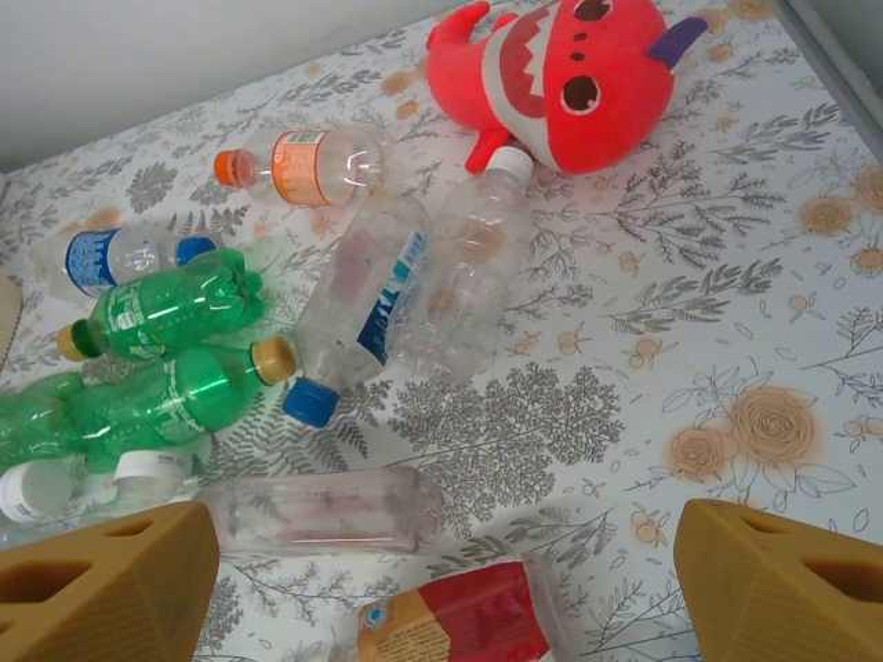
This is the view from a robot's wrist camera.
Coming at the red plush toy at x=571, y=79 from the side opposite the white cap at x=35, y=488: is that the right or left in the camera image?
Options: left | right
right

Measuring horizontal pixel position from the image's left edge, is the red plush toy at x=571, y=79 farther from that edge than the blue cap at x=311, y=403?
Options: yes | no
yes

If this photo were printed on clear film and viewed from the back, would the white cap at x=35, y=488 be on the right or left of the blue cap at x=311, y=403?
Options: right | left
right

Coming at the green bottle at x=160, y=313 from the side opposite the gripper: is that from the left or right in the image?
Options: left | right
left

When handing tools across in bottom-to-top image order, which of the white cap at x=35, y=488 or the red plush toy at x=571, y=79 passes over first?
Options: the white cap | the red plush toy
the white cap

